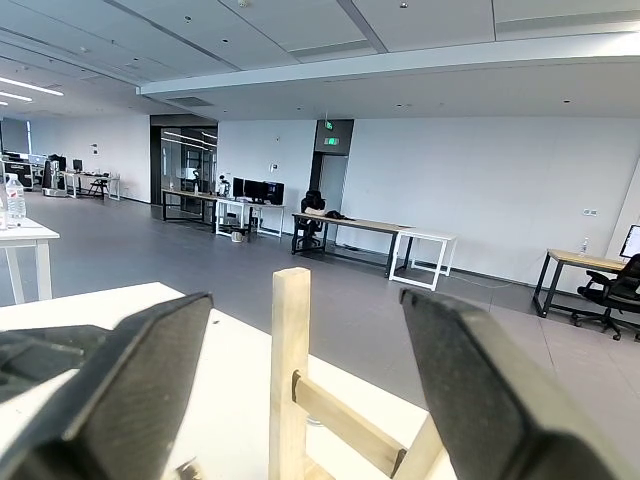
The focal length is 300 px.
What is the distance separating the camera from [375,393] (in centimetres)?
49.8

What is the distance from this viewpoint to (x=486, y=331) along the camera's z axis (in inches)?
2.67

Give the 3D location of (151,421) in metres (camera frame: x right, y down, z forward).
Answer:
(-0.035, 0.034, 0.066)

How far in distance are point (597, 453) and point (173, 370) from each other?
0.08 metres

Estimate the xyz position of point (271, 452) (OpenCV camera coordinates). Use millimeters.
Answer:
(-39, 167, 272)

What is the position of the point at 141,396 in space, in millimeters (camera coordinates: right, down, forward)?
(-36, 27, 63)

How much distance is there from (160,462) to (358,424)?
0.589ft

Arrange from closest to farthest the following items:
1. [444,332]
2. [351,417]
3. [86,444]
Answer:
1. [86,444]
2. [444,332]
3. [351,417]

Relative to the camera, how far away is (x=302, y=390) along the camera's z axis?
0.819 ft

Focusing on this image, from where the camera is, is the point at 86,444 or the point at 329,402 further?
the point at 329,402

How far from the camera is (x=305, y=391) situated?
248mm

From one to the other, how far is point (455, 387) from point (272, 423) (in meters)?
0.23

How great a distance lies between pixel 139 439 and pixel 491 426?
7.2 centimetres

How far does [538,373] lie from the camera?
62 mm

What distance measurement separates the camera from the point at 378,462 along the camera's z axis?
0.21 meters

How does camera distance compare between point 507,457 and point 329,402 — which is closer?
point 507,457

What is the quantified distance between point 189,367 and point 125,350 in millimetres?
25

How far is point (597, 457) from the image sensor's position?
0.05 m

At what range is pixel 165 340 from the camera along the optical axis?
7.2 cm

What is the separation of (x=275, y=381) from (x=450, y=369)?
208 mm

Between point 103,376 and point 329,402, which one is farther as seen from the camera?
point 329,402

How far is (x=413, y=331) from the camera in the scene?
92 mm

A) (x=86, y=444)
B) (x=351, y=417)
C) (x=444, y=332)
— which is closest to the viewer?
(x=86, y=444)
